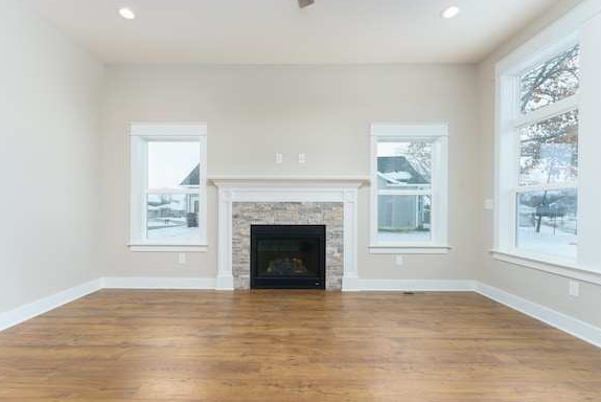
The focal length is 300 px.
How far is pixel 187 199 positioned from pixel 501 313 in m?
3.86

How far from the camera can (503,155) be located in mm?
3585

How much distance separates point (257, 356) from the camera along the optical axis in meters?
2.10

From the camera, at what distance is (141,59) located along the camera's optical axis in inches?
150

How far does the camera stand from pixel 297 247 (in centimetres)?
411

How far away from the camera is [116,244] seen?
3.91 m

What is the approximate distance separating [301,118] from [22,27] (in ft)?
9.50

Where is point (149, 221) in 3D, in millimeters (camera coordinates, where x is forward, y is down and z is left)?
(4086, 281, 2062)

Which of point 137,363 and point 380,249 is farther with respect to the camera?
point 380,249

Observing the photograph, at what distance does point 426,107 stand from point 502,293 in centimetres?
241

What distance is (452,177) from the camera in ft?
13.3

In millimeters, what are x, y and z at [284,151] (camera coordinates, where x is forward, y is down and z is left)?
(3990, -644, 211)

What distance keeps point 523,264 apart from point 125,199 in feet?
15.5

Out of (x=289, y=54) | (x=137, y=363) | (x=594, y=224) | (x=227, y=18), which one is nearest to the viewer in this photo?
(x=137, y=363)

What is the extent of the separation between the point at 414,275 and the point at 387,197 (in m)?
1.08

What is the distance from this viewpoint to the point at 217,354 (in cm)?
213

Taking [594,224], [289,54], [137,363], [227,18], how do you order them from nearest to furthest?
[137,363]
[594,224]
[227,18]
[289,54]

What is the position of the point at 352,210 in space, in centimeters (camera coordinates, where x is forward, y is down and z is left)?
(399, 13, -67)

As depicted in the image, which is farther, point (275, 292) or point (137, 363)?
point (275, 292)

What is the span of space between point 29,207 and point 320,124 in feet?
10.6

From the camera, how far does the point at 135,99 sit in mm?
3957

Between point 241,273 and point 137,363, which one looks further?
point 241,273

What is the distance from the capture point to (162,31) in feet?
10.6
